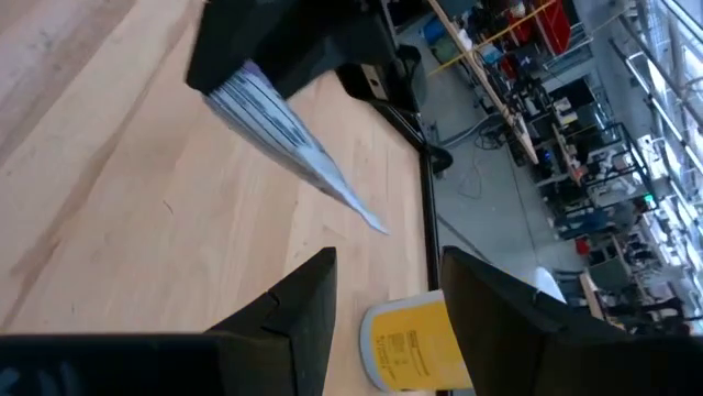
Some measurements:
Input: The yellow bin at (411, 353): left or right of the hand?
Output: right
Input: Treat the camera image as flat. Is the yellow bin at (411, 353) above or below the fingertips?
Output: below
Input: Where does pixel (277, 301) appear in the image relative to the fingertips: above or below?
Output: below
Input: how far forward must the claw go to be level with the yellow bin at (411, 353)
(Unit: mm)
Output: 201 mm
